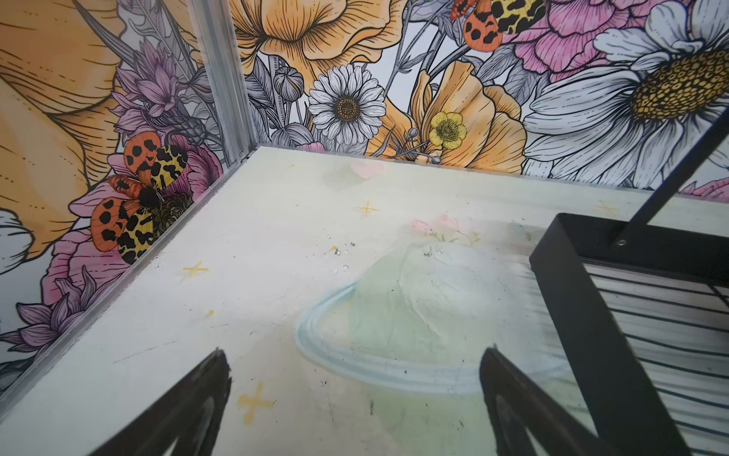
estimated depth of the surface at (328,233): 0.29 metres
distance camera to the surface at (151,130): 0.31 metres
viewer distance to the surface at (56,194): 0.23 metres
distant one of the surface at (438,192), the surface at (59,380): The surface at (438,192)
